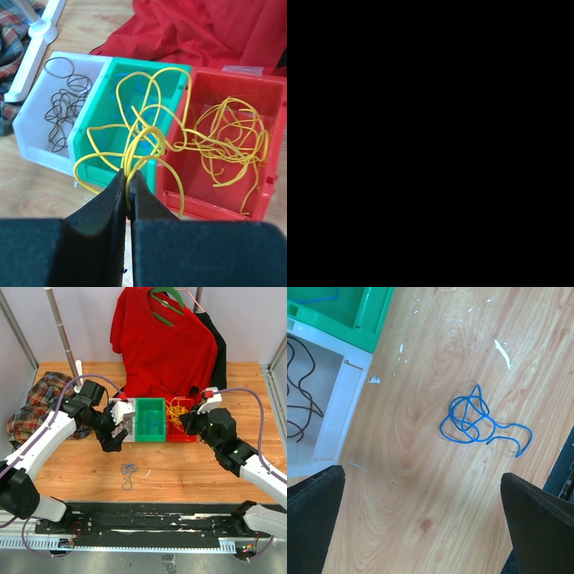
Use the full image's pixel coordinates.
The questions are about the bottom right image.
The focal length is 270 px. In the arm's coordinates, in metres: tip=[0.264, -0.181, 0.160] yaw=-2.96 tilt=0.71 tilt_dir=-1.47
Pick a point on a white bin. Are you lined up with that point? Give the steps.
White bin: at (333, 413)
Spot straight below the gripper: (413, 435)
Error right in the picture ≈ -0.074 m
Error up in the picture ≈ 0.025 m
Picture right, in the arm's axes = (cos(yaw), sin(yaw)) = (cos(-2.96), sin(-2.96)) = (-0.984, -0.181)
Picture up, in the arm's axes = (-sin(yaw), cos(yaw)) = (0.181, -0.984)
Move = error right · picture right + error up · picture up = -0.074 · (-0.984, -0.181) + 0.025 · (0.181, -0.984) = (0.077, -0.011) m
Target = tip + move = (0.264, -0.181) + (0.077, -0.011) = (0.341, -0.192) m
Length of the move = √(0.077² + (-0.011)²) = 0.078 m
Lined up (within 0.02 m)? 0.078 ≥ 0.02, so no
